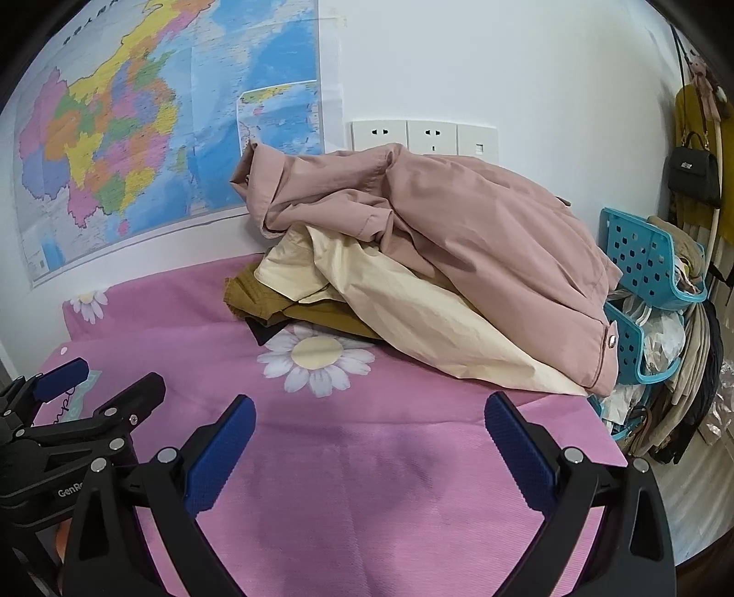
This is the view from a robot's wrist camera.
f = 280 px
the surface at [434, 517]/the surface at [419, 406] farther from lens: surface at [419, 406]
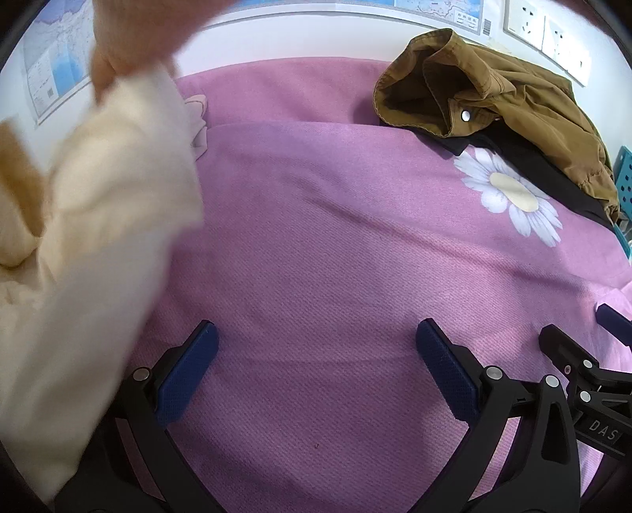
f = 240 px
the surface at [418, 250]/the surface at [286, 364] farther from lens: surface at [418, 250]
